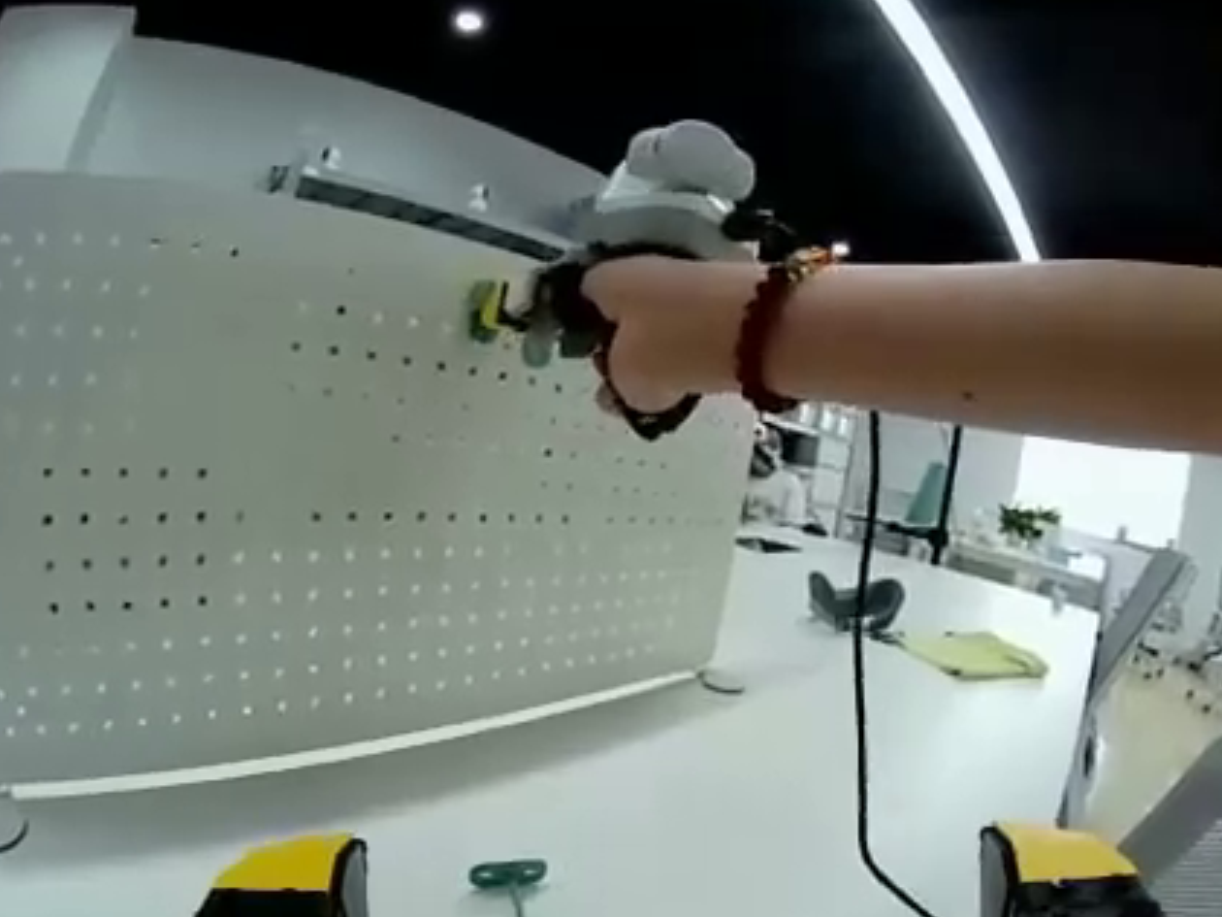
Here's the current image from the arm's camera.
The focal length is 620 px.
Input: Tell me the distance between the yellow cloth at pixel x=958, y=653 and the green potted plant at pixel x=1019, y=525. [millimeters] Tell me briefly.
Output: ~3287 mm
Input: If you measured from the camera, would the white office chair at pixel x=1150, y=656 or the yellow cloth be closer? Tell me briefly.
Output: Should be the yellow cloth.
